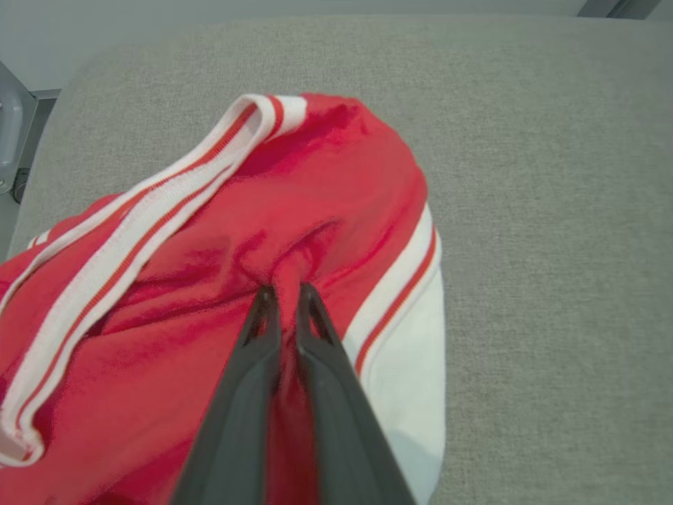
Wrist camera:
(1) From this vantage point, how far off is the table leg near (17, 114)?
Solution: Depth: 0.533 m.
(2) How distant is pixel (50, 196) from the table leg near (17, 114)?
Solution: 0.535 m or so.
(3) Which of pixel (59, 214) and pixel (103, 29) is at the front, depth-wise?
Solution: Pixel (59, 214) is the nearer one.
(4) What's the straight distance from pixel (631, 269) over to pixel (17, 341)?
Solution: roughly 0.286 m
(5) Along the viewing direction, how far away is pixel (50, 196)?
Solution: Pixel (50, 196) sits about 0.202 m away.
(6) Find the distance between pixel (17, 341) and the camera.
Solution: 0.119 m, roughly.
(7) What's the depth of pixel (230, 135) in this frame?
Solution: About 0.129 m from the camera.
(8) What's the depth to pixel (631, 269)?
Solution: I'd estimate 0.188 m.
